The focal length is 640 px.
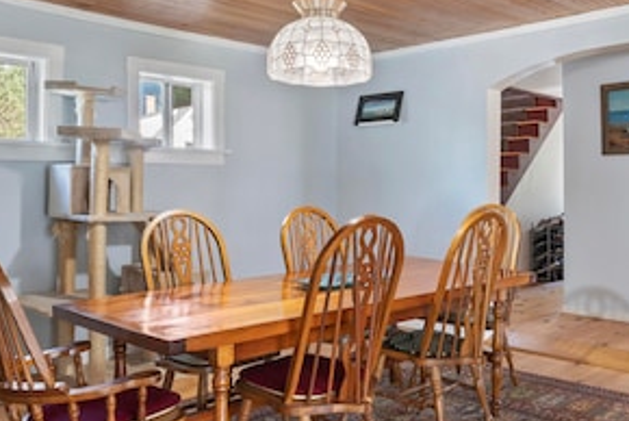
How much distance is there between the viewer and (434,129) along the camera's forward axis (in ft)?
15.9

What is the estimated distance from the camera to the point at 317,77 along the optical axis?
8.86ft

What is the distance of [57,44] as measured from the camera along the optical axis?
13.3 ft

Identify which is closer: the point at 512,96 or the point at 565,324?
the point at 565,324

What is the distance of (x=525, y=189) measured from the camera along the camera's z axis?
694 cm

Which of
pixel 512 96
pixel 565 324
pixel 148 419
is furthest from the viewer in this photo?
pixel 512 96

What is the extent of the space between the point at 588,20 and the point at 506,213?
183cm

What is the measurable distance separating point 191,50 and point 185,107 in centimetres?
41

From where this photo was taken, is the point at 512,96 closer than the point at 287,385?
No

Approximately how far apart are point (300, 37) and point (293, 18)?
172 cm

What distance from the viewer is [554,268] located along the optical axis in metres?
6.99

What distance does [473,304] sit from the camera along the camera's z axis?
256 centimetres

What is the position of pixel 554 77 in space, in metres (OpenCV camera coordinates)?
(2.38, -1.32, 6.08)

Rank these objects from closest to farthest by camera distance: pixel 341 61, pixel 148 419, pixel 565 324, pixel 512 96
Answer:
1. pixel 148 419
2. pixel 341 61
3. pixel 565 324
4. pixel 512 96

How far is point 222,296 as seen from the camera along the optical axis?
2499 mm

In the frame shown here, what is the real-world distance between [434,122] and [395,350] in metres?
2.59

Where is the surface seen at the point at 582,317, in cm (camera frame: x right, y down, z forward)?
(211, 84, 487)

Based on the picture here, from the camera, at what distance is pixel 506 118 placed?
697 centimetres

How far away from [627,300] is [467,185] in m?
1.52

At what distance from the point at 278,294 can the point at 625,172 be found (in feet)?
11.0

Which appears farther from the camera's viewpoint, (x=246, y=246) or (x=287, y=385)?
(x=246, y=246)

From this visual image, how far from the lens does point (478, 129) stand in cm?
457

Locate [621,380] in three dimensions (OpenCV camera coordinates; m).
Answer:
(1.69, 0.93, 3.39)
